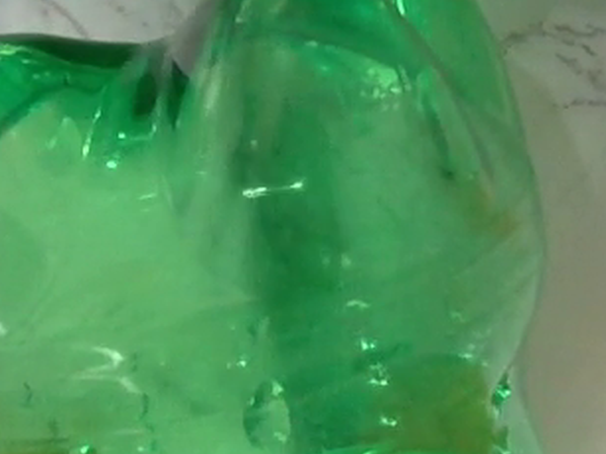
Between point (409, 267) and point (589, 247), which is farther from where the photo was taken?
point (589, 247)

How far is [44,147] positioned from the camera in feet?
0.231

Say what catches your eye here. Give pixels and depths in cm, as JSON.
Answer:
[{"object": "green bottle", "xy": [220, 324], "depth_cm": 6.9}]

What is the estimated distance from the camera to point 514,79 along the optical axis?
105 mm

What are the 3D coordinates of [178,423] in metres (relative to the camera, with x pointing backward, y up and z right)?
(-0.069, -0.017, -0.011)

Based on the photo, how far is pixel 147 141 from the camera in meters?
0.071

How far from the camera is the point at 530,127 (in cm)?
10.6

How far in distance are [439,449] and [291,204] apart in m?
0.026

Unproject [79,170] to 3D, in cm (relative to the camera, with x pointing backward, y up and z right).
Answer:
(-7.0, 0.5, -2.0)

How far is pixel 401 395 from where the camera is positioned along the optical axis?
71 millimetres

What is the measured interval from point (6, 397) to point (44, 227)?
15mm

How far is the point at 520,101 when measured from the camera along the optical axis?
10.6 centimetres

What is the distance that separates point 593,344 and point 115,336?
74 mm

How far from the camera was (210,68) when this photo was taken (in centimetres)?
7.3

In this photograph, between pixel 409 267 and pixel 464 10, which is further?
pixel 464 10

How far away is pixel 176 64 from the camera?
0.075m

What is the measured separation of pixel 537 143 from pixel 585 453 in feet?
0.159
